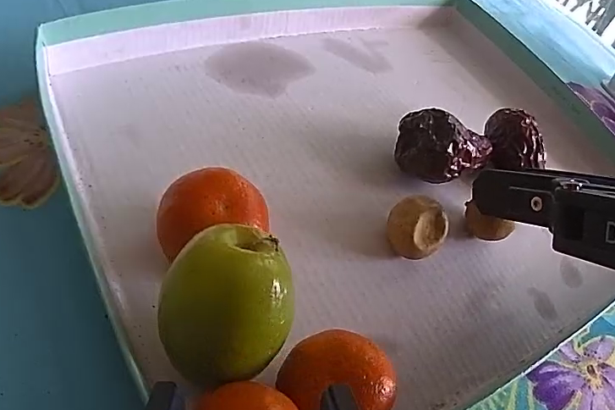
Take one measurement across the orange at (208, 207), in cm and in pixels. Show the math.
Actual size ≈ 3.7 cm
Opposite edges: (156, 224), (260, 192)
Size in the image = √((260 − 156)² + (224 − 192)²) = 109 px
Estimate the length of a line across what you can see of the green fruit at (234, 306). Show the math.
Actual size ≈ 3.8 cm
Opposite edges: (158, 306), (293, 306)
Size in the image = 293 − 158 = 135 px
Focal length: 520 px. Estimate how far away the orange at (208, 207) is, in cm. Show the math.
Depth = focal length × actual size / size in the image = 520 × 3.7 / 109 = 17.7 cm
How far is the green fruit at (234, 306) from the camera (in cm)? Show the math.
Depth = focal length × actual size / size in the image = 520 × 3.8 / 135 = 14.6 cm
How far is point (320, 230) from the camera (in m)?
0.210
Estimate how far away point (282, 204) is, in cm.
21.5
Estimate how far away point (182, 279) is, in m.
0.141
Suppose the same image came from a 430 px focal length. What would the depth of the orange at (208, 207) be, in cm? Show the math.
Depth = focal length × actual size / size in the image = 430 × 3.7 / 109 = 14.6 cm
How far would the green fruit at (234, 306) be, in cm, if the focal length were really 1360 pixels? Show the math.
Depth = focal length × actual size / size in the image = 1360 × 3.8 / 135 = 38.3 cm
